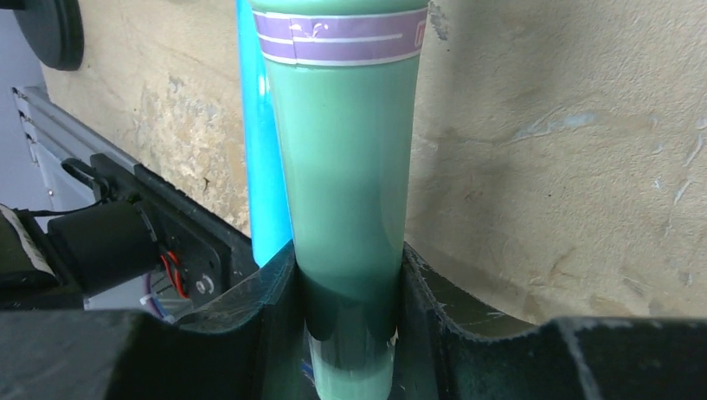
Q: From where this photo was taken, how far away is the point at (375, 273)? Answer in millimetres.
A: 105 millimetres.
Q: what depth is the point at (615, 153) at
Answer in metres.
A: 0.105 metres.
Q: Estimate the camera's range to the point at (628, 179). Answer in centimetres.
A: 10.5 centimetres.
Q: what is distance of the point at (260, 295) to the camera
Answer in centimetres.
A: 9.0 centimetres.
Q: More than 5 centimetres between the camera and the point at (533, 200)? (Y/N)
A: Y.
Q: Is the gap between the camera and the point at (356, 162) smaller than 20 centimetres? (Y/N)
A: Y.
